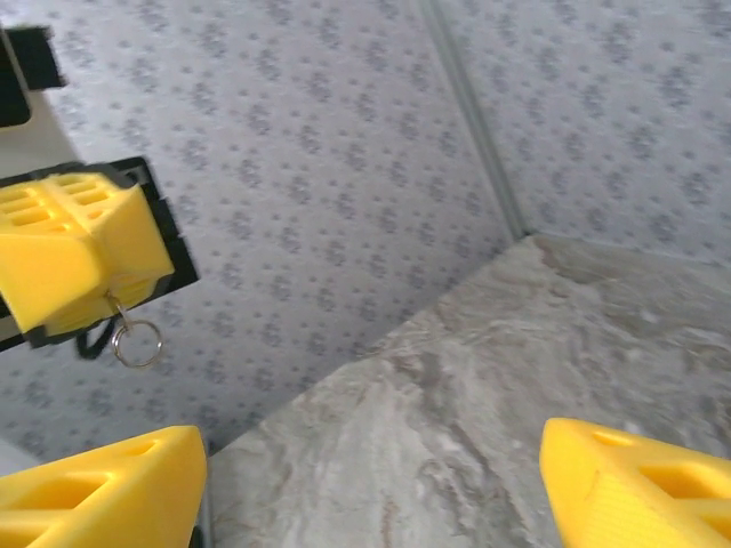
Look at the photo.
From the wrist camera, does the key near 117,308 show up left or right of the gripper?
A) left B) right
A

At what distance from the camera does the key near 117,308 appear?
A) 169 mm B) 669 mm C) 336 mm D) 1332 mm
A

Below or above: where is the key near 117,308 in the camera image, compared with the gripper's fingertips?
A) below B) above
B

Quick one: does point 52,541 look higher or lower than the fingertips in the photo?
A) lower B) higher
A

